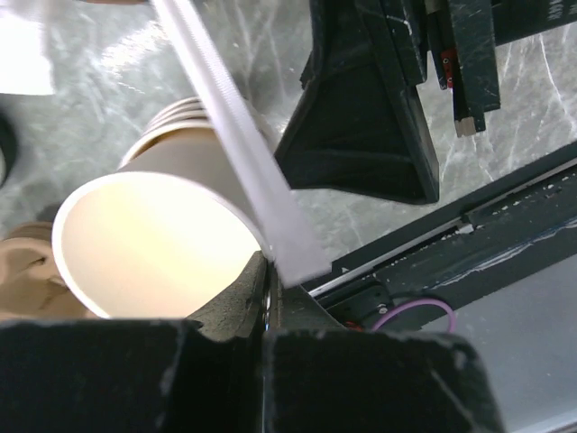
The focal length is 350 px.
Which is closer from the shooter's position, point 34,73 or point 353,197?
point 34,73

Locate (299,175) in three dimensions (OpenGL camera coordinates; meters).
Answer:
(0.006, 0.020, -0.162)

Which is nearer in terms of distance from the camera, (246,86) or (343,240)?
(246,86)

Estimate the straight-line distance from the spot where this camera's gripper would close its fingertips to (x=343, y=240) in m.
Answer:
0.254

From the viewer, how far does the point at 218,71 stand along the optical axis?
0.113 m

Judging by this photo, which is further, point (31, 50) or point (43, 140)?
point (43, 140)

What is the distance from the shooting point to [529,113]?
1.115ft

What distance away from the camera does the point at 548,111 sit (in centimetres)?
34.1

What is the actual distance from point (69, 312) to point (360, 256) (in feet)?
1.016

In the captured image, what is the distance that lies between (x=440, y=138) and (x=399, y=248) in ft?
0.439

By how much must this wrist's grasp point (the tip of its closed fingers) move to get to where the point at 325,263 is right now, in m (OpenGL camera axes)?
(0.016, 0.005, 0.050)

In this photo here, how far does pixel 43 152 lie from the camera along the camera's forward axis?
1.032 feet

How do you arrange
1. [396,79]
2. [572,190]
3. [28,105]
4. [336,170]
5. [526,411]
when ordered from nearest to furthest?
1. [396,79]
2. [336,170]
3. [28,105]
4. [572,190]
5. [526,411]

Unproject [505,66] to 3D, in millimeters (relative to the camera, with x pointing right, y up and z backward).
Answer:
(197, 138, -315)

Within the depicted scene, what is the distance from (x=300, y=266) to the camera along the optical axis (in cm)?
10.0

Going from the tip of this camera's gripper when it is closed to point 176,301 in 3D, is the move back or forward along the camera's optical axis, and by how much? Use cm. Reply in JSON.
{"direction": "forward", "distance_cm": 2.8}

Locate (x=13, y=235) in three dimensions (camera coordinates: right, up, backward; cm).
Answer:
(-22.4, -1.4, -28.6)

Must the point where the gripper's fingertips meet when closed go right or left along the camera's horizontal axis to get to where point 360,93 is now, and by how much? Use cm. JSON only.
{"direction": "right", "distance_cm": 3.0}

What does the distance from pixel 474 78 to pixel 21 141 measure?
0.355m

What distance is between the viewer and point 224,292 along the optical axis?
98 millimetres

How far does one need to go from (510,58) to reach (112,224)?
350 mm

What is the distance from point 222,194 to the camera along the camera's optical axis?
126mm

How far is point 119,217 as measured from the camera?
16.4 cm

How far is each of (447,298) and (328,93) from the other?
40.5 centimetres

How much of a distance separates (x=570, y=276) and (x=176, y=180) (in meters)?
0.528

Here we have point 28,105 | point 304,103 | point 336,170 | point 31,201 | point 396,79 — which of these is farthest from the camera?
point 31,201

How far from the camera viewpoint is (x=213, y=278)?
18.8 cm
